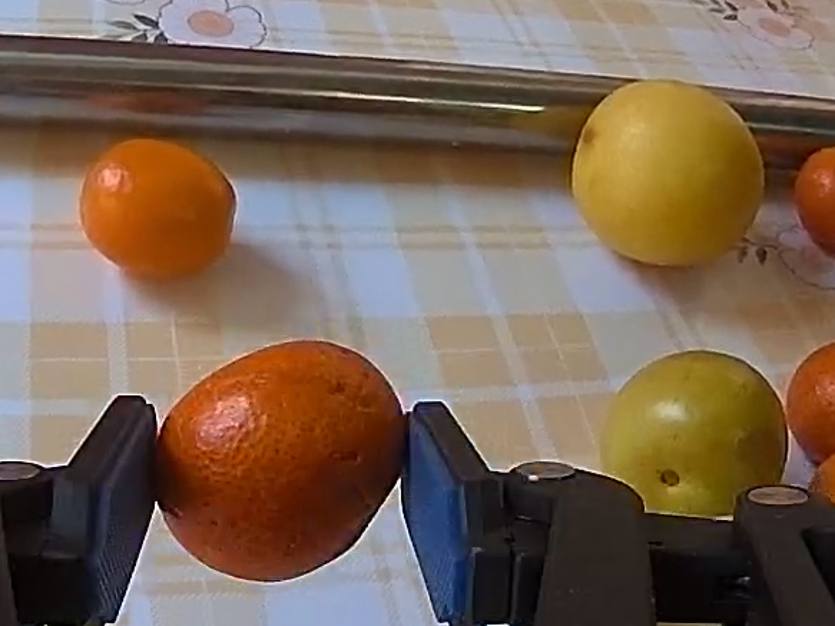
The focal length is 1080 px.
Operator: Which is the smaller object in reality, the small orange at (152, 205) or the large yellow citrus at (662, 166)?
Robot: The small orange
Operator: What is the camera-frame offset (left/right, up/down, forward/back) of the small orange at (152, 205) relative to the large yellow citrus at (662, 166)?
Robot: 5.5in left / 0.4in down / 0.8in back
